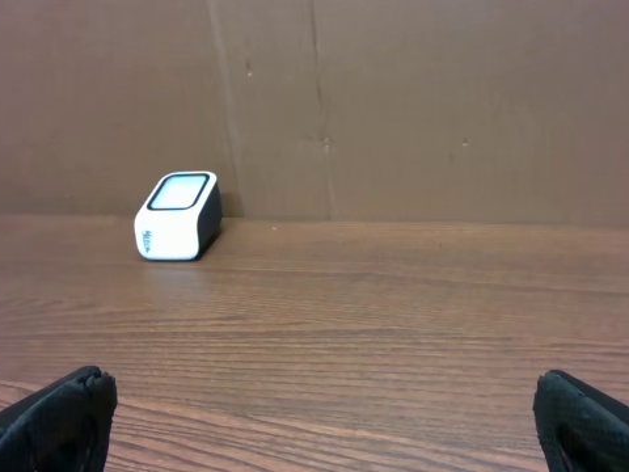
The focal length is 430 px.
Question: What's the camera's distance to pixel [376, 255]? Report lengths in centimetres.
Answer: 54.2 cm

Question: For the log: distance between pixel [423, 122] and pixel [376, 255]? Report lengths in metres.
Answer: 0.188 m

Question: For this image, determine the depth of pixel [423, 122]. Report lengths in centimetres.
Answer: 56.0 cm

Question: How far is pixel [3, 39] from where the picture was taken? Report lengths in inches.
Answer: 27.8 in

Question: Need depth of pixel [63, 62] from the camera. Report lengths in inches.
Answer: 27.0 in

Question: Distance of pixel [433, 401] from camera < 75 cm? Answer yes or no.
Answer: yes

